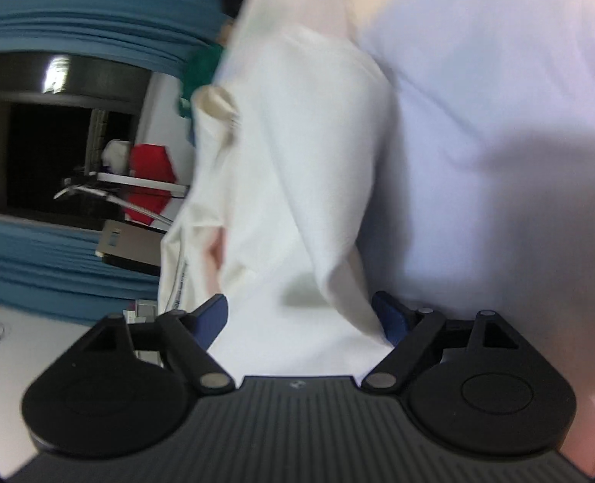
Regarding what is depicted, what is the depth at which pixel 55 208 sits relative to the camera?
1.708 metres

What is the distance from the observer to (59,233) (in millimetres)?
1572

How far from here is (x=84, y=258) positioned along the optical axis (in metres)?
1.528

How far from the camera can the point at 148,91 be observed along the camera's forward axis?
1368 millimetres

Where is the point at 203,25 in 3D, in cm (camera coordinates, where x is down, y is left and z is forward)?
(-119.4, 52.8, 119.4)

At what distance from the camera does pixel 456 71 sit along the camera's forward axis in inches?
4.55

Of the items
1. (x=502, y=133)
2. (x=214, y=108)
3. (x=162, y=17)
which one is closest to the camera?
(x=502, y=133)

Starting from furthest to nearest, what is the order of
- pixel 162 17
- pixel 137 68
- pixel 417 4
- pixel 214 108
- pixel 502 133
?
pixel 137 68
pixel 162 17
pixel 214 108
pixel 417 4
pixel 502 133

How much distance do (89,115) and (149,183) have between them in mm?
1117

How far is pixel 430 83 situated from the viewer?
130 millimetres

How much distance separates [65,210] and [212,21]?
1.834 meters

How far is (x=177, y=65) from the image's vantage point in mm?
1283

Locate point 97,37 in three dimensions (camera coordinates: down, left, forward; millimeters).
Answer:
(-1094, 1091, 954)

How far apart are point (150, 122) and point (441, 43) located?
1.769 metres

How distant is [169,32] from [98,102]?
708mm

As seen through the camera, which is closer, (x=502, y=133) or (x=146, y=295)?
(x=502, y=133)

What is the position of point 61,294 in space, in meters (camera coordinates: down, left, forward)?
(0.400, 1.747, 1.561)

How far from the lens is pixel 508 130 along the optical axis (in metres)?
0.095

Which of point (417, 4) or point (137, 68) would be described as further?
point (137, 68)

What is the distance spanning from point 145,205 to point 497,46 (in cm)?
146.8

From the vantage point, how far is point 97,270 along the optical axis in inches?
63.22

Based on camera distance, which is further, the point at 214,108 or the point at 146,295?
the point at 146,295

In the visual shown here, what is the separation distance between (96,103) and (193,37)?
808 millimetres
